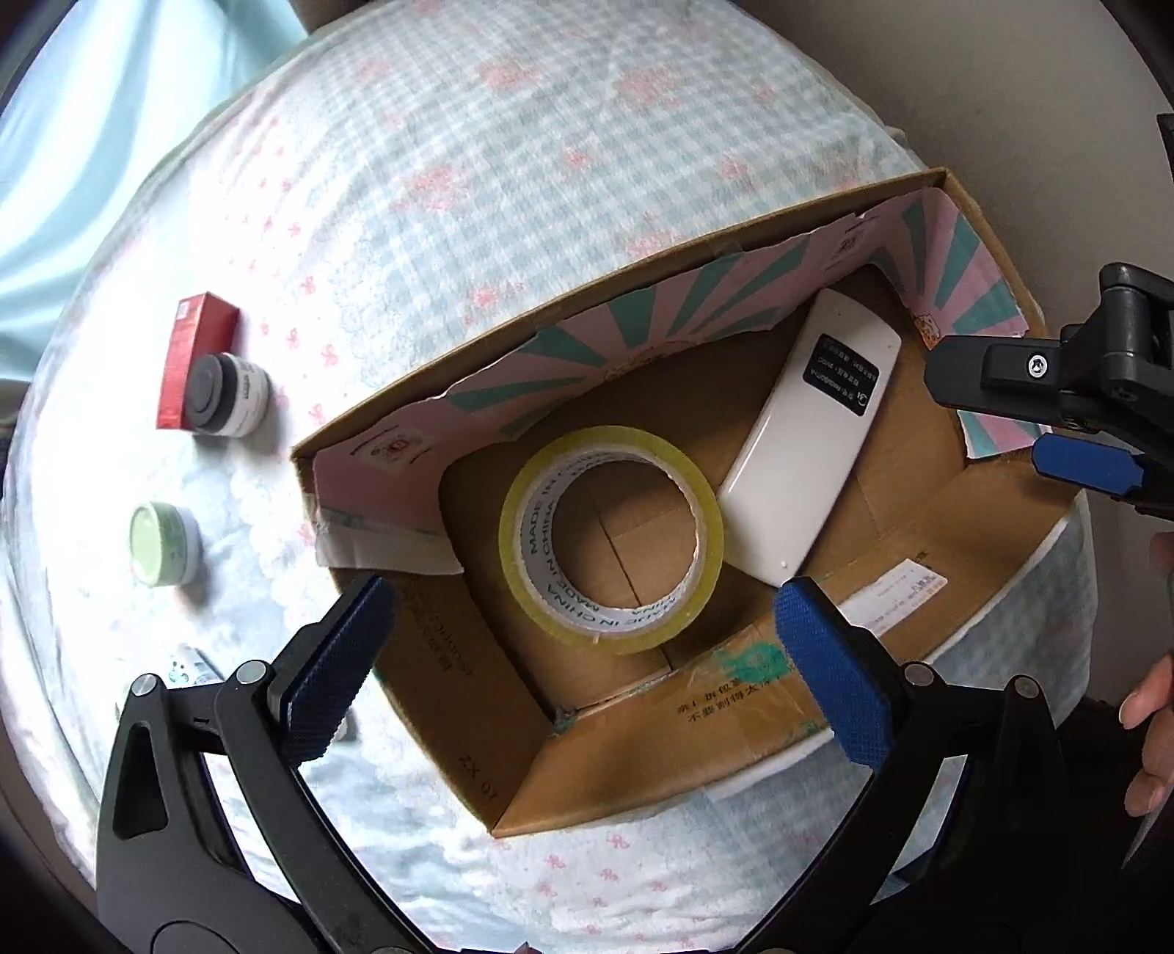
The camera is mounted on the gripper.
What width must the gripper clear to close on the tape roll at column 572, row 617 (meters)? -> 0.09
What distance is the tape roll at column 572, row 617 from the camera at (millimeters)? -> 188
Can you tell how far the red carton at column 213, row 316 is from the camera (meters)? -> 0.24
